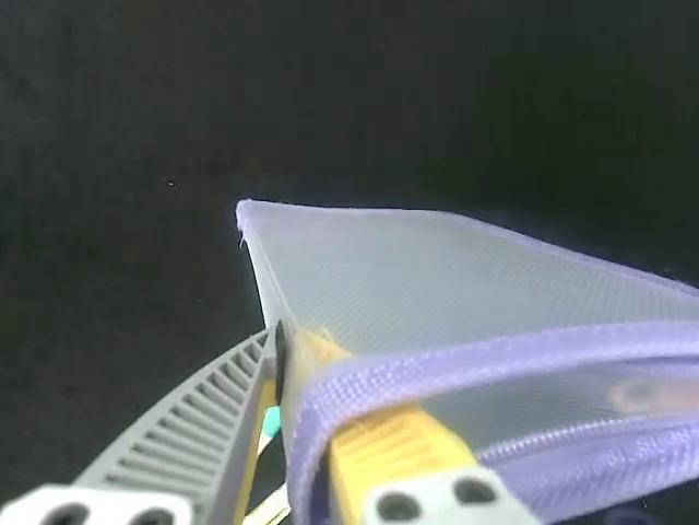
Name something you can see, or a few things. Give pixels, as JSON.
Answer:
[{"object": "pouch", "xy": [437, 306]}]

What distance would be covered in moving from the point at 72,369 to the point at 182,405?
0.22m

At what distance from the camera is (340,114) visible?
29.6 cm

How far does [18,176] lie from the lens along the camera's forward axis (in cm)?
28.0

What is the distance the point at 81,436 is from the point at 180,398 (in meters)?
0.22

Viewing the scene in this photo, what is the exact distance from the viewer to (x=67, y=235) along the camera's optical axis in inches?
11.09

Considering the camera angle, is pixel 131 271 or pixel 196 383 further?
pixel 131 271

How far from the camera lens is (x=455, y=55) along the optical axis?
0.994 feet

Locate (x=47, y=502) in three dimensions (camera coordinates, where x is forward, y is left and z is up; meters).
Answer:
(0.070, 0.041, -0.035)

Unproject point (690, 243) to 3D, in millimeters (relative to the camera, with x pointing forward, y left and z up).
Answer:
(314, -223, 8)

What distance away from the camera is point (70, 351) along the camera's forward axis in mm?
281

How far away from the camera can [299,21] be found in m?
0.29

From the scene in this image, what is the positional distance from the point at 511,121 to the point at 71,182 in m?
0.26

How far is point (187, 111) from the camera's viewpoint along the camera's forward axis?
0.29 m

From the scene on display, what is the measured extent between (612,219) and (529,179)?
0.191 feet

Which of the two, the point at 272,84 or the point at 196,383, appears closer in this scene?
the point at 196,383

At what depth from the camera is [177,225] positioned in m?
0.29
